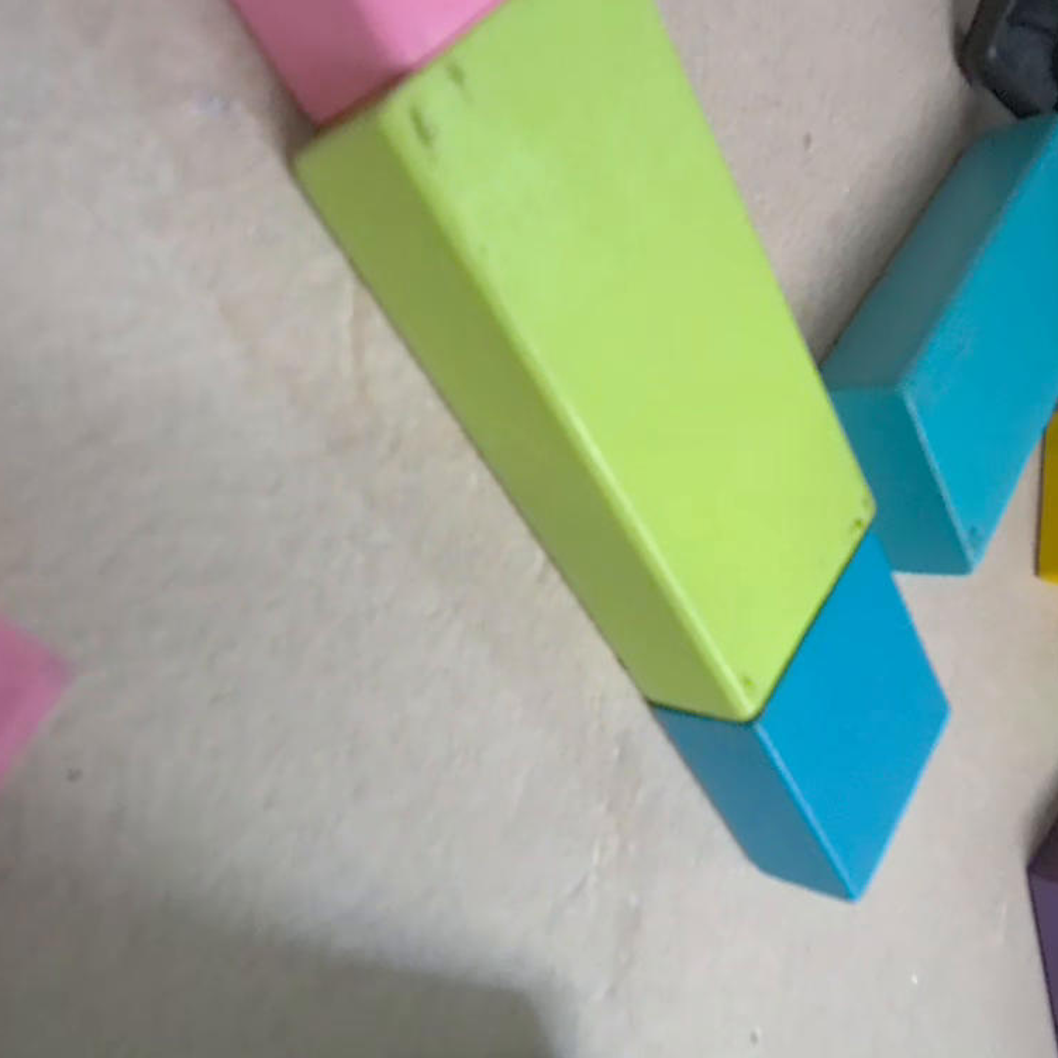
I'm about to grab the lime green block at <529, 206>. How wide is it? roughly 3.2 cm
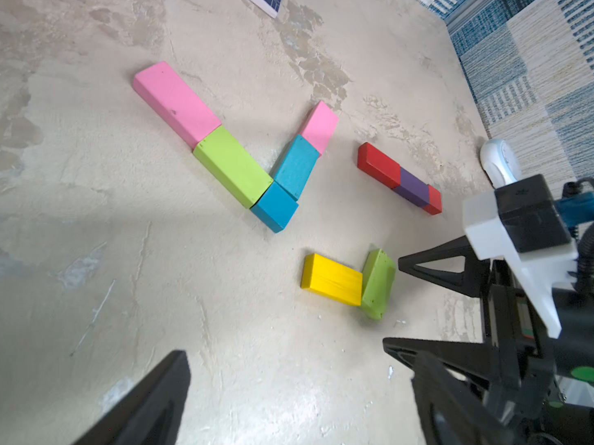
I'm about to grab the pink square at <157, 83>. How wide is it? roughly 3.1 cm
